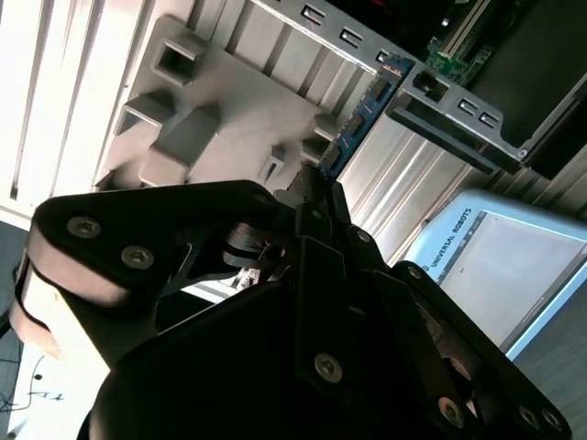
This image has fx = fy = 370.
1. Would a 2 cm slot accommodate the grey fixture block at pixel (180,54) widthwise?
No
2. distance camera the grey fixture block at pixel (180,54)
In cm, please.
32.4 cm
